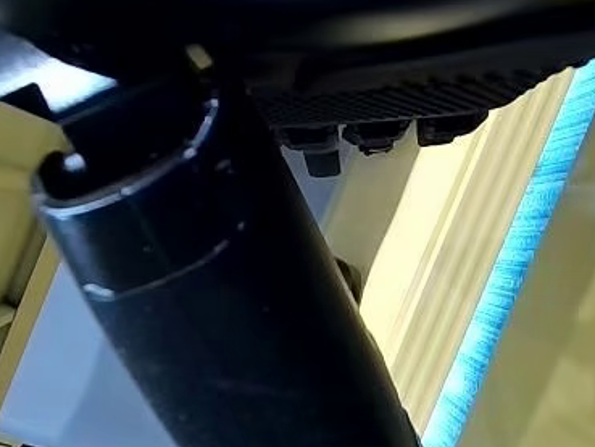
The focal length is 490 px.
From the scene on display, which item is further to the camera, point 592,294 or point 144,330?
point 592,294

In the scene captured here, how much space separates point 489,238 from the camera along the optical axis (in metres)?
0.34

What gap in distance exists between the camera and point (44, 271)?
2.387 ft

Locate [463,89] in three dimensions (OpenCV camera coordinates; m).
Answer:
(0.025, -0.020, 0.073)

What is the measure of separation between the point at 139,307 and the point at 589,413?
0.70m

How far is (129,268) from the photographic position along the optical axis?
0.06 metres

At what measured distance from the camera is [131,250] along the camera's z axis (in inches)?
2.23

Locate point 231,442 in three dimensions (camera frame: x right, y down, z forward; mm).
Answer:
(-8, 28, 62)

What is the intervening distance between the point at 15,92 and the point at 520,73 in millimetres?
64

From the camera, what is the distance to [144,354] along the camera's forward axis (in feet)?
0.20

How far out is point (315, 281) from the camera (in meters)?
0.06

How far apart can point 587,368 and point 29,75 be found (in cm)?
72.8

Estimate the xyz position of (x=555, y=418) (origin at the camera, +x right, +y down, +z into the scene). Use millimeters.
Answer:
(353, 265, 636)

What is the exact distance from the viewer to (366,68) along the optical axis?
62mm

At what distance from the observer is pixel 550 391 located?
2.177 feet

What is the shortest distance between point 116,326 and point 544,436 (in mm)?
740

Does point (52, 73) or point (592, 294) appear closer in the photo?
point (52, 73)

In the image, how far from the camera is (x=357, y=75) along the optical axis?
0.07 metres

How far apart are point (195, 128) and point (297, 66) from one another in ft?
0.05

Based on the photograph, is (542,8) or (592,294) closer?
(542,8)
